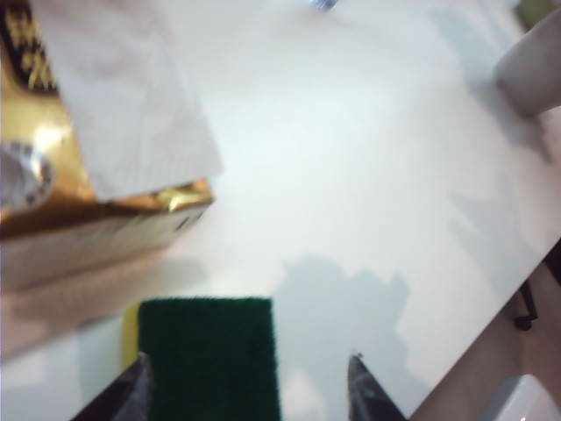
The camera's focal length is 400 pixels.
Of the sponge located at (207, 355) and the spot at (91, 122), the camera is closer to the spot at (91, 122).
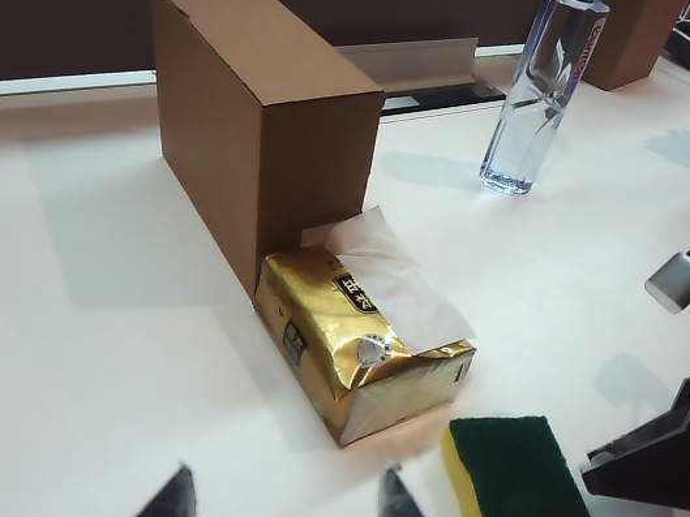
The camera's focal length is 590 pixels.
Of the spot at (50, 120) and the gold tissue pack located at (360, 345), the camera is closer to the gold tissue pack located at (360, 345).
